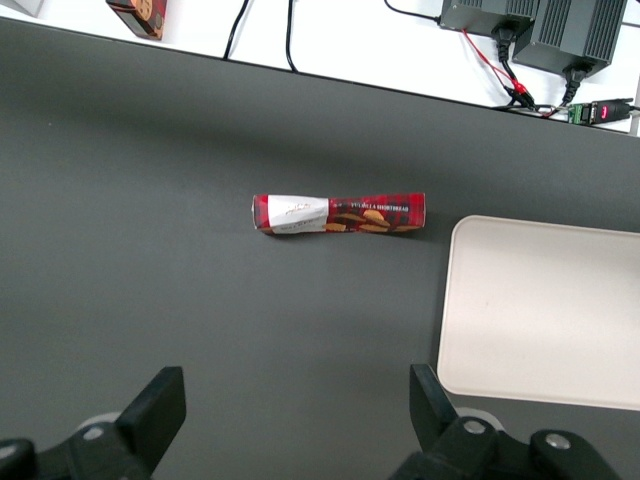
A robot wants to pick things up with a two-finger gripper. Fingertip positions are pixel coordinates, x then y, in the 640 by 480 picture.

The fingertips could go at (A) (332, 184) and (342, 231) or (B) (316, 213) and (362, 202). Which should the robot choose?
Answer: A

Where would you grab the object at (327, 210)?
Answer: [[308, 180], [319, 235]]

